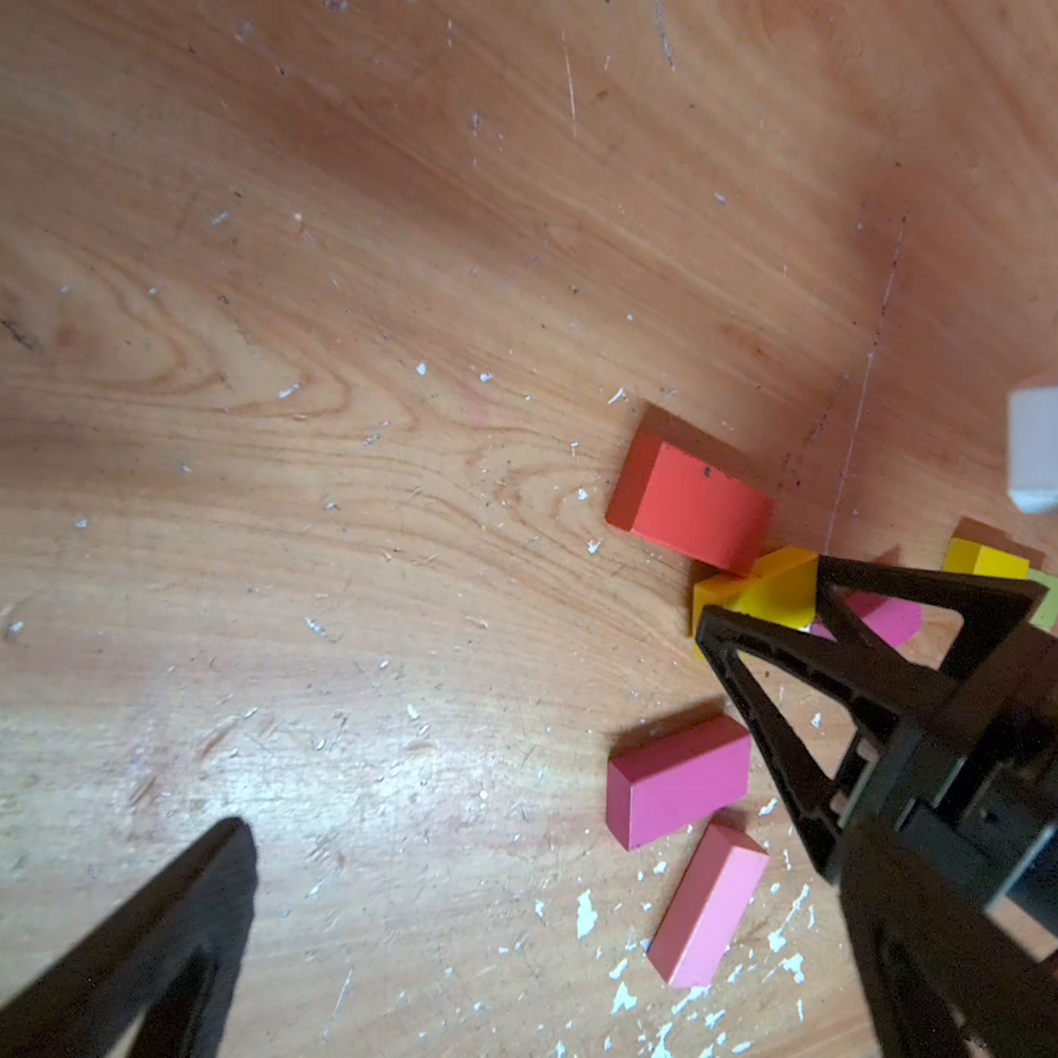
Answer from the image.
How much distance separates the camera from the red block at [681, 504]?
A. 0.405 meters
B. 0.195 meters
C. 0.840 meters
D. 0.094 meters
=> B
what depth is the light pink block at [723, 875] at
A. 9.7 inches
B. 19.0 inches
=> A
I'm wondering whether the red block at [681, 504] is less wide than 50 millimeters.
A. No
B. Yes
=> B
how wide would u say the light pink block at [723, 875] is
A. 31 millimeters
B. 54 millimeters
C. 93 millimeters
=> A
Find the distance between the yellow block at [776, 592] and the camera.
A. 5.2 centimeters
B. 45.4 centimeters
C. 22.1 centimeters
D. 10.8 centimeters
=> C
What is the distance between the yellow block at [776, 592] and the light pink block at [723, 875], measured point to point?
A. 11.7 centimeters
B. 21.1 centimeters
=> A
